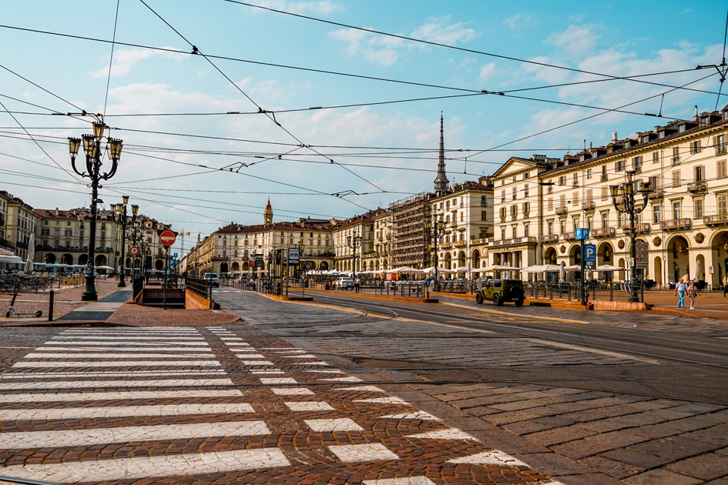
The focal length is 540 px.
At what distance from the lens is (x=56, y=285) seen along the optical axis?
43.7 m

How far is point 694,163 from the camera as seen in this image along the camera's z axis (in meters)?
50.2

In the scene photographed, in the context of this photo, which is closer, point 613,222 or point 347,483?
point 347,483

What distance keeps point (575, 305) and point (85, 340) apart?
84.5 feet

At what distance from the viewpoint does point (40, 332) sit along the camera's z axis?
473 inches

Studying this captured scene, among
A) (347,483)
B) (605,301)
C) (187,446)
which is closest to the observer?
(347,483)

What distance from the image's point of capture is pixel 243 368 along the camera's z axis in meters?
8.22

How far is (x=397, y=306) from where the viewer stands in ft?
92.7

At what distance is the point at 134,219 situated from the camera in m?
41.2

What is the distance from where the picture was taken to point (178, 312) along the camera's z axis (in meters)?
18.8

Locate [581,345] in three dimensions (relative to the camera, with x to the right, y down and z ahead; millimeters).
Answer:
(4916, 2329, 12087)

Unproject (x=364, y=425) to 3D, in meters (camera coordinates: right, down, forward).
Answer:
(0.00, 1.77, 5.20)

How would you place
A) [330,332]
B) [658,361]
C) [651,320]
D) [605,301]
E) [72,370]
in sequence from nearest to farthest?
[72,370]
[658,361]
[330,332]
[651,320]
[605,301]

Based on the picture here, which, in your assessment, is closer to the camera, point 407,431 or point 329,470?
point 329,470

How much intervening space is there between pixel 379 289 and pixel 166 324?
139ft

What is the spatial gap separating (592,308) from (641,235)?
105 feet

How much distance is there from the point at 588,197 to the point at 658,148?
11051mm

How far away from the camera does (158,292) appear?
32.9 meters

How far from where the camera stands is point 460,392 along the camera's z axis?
22.3 feet

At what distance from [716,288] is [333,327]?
43895mm

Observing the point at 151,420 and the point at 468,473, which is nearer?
the point at 468,473

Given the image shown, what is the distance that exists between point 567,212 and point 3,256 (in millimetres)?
58660

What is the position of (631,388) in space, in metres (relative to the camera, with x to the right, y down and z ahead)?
(3.59, 1.96, 7.16)
